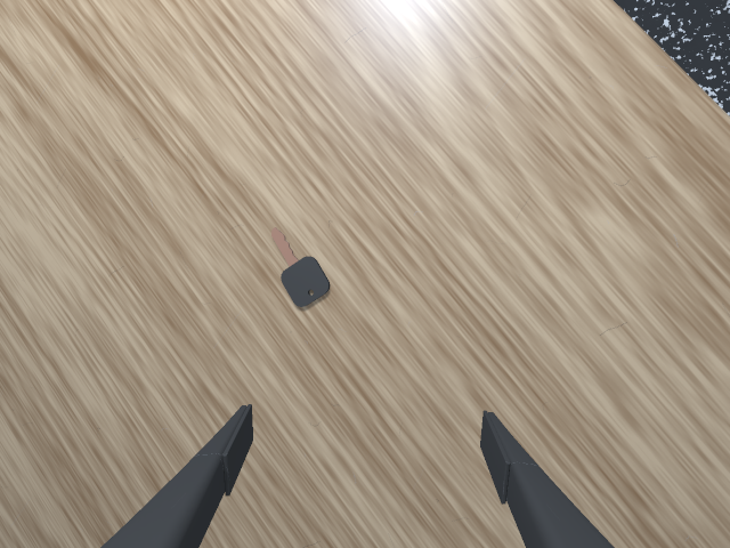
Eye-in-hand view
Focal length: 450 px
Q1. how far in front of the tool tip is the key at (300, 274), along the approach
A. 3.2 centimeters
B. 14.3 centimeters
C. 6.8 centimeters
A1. B. 14.3 centimeters

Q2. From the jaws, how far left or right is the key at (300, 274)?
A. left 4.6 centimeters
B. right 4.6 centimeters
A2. A. left 4.6 centimeters

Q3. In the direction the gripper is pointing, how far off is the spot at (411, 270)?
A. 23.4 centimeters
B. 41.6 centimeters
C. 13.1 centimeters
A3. C. 13.1 centimeters

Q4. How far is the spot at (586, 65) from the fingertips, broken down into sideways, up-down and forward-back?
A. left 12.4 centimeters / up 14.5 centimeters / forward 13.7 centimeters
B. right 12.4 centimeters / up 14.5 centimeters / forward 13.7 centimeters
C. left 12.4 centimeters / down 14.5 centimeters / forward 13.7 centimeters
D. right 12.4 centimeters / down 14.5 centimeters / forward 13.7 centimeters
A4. B. right 12.4 centimeters / up 14.5 centimeters / forward 13.7 centimeters

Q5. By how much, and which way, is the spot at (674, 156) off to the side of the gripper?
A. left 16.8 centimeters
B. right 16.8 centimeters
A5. B. right 16.8 centimeters

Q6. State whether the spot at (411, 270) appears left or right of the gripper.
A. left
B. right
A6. B. right

